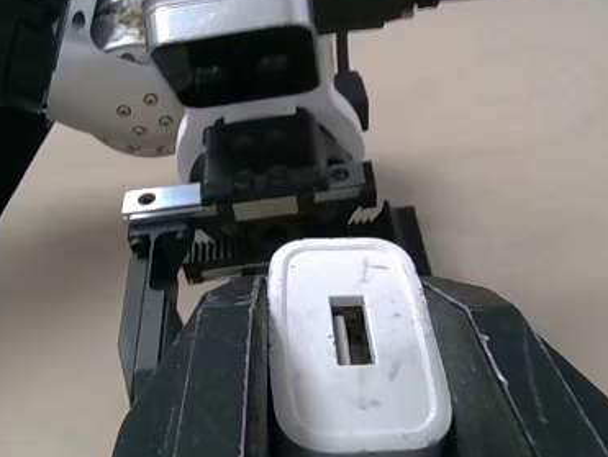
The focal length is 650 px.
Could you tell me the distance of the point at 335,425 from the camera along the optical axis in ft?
0.243

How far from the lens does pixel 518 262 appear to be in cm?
25.0

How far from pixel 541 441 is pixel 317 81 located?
0.137 metres

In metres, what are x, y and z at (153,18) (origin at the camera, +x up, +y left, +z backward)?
(0.049, 0.035, -0.149)

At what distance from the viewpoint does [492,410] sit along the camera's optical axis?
0.067 metres

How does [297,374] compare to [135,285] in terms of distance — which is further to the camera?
[135,285]

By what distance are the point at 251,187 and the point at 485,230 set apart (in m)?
0.126

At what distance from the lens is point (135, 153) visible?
0.274 m

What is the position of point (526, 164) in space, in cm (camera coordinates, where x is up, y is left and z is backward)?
(3.0, -10.6, -31.0)

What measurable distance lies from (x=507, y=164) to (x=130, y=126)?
175 millimetres

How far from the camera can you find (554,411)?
0.210ft

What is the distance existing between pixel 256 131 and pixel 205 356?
13.2cm

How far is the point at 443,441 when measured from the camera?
76 millimetres

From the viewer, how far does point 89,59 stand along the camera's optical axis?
0.788 ft

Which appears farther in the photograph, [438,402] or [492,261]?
[492,261]

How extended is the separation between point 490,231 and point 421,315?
0.191 meters

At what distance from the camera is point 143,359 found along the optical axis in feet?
0.536

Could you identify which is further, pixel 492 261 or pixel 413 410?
pixel 492 261

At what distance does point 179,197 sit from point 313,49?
0.060 meters

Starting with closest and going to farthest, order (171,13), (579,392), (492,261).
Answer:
(579,392)
(171,13)
(492,261)

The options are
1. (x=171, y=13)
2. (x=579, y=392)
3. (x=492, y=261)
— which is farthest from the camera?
(x=492, y=261)

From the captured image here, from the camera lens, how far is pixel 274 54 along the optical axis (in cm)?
16.3

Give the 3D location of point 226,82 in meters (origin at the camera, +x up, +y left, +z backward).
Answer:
(0.039, 0.021, -0.174)
